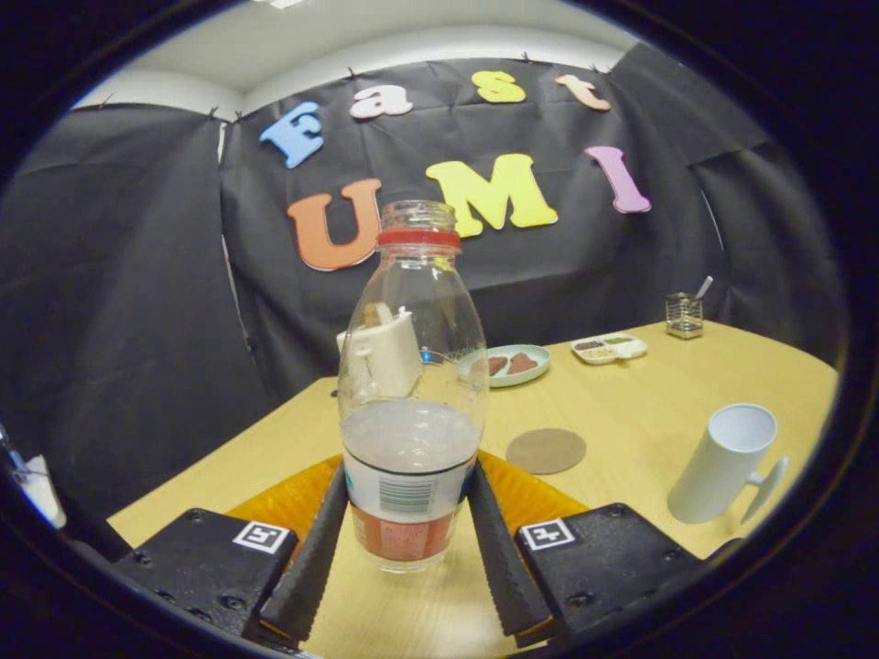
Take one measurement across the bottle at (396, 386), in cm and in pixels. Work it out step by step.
Physical span ≈ 5.7 cm
Edge pixels: (339, 386), (488, 386)
Span in the image = 488 - 339 = 149 px
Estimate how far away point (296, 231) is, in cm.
89.2
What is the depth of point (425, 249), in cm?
10.3
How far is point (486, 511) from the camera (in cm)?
9.1
